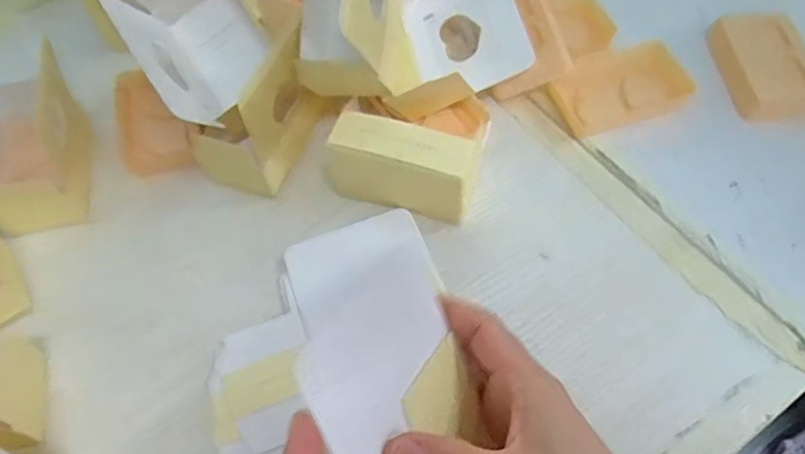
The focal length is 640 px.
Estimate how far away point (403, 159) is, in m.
0.425
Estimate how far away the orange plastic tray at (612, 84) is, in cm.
50.7
